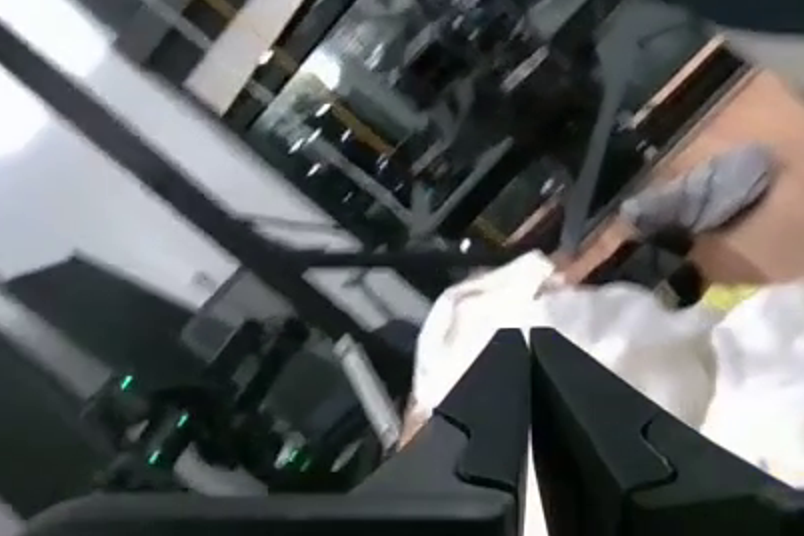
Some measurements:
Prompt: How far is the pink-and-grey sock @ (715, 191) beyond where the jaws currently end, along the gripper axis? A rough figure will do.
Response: Approximately 0.40 m

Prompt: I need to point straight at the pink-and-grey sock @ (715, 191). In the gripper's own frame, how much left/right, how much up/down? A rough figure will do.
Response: 0.18 m right, 0.09 m down

